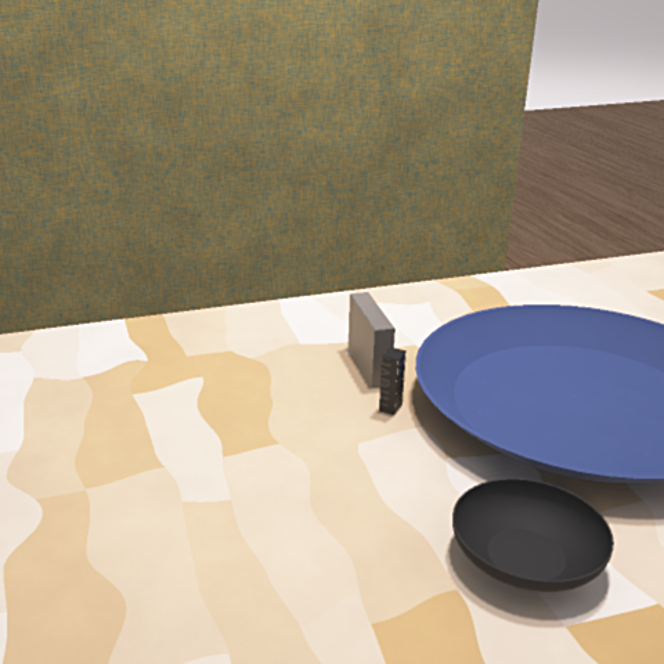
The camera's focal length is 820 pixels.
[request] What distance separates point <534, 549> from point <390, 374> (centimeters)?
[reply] around 17.5 cm
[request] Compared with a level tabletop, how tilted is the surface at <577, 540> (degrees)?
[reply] around 30 deg
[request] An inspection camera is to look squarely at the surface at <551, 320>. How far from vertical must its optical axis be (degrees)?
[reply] around 42 deg
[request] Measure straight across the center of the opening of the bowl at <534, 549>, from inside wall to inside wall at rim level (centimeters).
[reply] around 9.0 cm
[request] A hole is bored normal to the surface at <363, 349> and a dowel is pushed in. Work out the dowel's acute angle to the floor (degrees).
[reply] around 0 deg
